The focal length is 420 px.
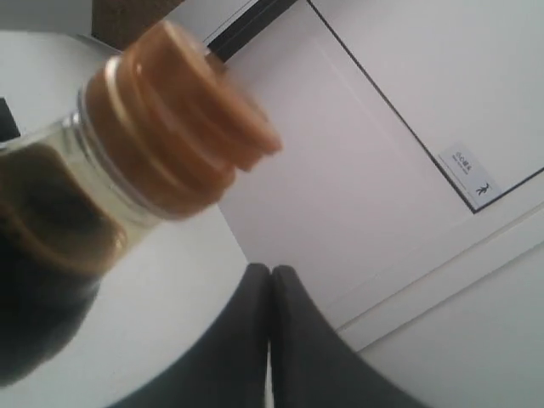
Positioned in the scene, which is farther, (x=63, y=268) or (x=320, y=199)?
(x=320, y=199)

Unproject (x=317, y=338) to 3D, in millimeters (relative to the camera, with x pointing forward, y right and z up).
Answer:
(80, 9, -29)

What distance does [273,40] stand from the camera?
124.7 centimetres

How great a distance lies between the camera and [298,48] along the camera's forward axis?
1211 millimetres

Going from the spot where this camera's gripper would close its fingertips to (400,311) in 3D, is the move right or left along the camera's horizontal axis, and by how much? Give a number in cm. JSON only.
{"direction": "right", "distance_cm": 31.3}

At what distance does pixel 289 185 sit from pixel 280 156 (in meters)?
0.088

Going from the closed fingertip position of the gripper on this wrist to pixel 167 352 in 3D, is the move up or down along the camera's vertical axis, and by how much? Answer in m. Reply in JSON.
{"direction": "down", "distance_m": 0.127}

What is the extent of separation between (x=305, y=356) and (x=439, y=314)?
1029 millimetres

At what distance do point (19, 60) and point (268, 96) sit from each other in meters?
0.803

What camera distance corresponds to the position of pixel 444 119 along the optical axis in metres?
1.035

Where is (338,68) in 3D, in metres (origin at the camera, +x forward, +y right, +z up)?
(1.154, 0.186, 0.323)

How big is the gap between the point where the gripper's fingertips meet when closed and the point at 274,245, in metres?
1.043

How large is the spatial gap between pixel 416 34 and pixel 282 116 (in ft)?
1.337

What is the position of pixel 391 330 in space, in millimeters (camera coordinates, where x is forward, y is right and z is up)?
(1020, 291, -349)

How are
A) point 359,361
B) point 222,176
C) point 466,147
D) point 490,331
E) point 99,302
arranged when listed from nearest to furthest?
point 359,361
point 222,176
point 99,302
point 490,331
point 466,147

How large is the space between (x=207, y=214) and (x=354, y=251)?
523 mm

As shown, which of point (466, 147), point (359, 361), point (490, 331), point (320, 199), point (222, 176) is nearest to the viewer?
point (359, 361)

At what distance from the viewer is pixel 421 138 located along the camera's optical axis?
1.050m

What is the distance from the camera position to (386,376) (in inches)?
39.77

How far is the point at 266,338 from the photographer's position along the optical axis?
3.53 inches

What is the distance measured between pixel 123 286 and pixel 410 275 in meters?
0.790

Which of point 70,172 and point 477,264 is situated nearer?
point 70,172

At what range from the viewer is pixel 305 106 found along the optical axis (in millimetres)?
1179

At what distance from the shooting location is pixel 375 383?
0.216 feet

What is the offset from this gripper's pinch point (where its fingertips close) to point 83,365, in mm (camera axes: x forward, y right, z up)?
(194, -138, -102)

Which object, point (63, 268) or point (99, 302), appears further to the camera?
point (99, 302)

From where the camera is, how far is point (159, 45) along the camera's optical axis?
9.0 centimetres
